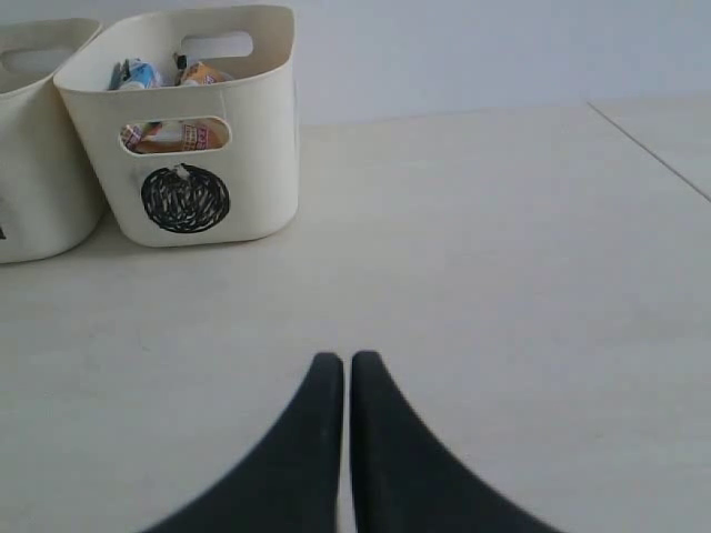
In this image, the depth of the spot at pixel x=173, y=386 is roughly 34.6 cm.
In this image, the depth of the spot at pixel x=94, y=294 is roughly 42.7 cm.
In this image, the depth of the spot at pixel x=43, y=485 is roughly 29.5 cm.
In this image, the depth of the spot at pixel x=269, y=248 is roughly 46.4 cm.
